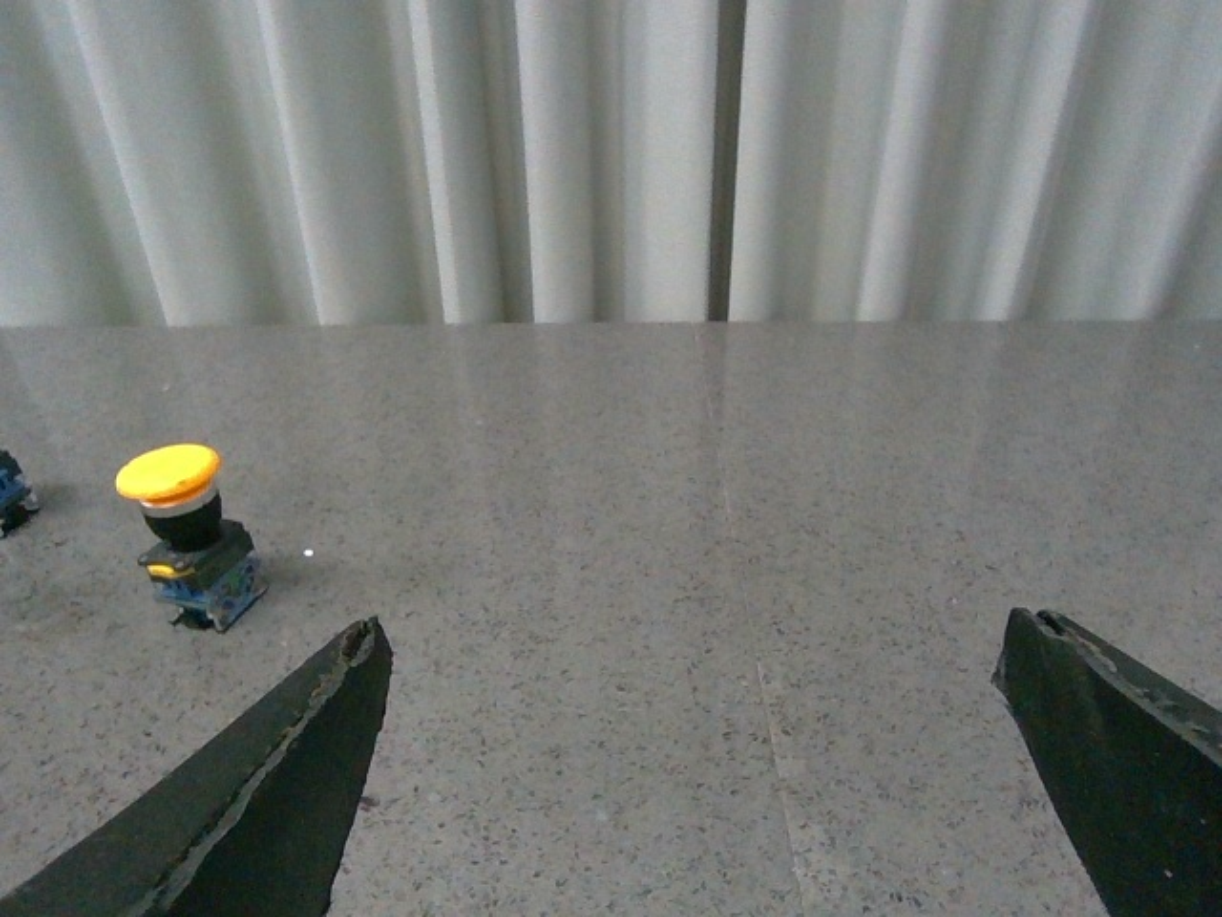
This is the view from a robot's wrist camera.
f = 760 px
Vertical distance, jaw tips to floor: 15.8 centimetres
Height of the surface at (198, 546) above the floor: 3.9 centimetres
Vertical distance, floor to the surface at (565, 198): 10.4 centimetres
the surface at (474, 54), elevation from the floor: 21.4 centimetres
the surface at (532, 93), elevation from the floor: 18.6 centimetres
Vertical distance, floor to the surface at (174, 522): 5.4 centimetres
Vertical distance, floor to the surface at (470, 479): 0.0 centimetres
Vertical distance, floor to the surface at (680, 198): 10.5 centimetres
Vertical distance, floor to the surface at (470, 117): 16.9 centimetres
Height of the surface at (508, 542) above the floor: 0.0 centimetres
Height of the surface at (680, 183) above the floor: 11.7 centimetres
